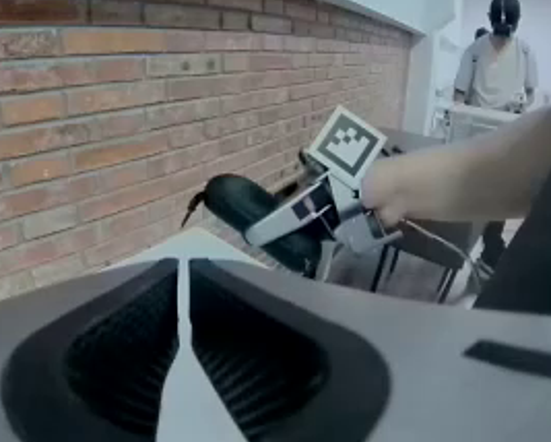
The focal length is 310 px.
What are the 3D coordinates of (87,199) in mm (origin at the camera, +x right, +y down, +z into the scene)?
(-380, -25, 574)

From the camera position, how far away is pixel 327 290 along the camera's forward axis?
103 mm

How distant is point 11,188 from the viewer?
42.9cm

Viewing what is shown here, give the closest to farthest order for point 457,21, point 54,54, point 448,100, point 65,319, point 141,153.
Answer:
point 65,319 → point 54,54 → point 141,153 → point 457,21 → point 448,100

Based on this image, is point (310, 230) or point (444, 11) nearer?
point (310, 230)

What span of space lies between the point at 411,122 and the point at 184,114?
8.846 feet

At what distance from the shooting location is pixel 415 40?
247.1cm

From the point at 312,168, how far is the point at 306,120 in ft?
3.03

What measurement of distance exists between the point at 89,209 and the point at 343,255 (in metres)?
1.83

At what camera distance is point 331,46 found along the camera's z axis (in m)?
1.23

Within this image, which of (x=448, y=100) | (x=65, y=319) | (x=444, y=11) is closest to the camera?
(x=65, y=319)

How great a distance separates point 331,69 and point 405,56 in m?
1.58

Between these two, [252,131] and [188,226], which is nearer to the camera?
[188,226]

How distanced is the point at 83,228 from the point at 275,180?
2.426 ft

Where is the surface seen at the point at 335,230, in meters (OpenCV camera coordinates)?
(0.070, 0.012, 0.394)

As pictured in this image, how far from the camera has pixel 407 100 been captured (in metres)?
2.77

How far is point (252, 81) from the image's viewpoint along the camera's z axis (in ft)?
2.87

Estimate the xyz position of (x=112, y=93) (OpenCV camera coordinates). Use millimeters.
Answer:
(-316, -240, 519)

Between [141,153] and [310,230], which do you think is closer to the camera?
[310,230]

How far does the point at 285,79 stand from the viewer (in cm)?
102.0

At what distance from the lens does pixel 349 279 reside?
6.661ft

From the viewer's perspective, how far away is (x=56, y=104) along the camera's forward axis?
1.424ft

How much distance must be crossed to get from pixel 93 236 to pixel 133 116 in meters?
0.28
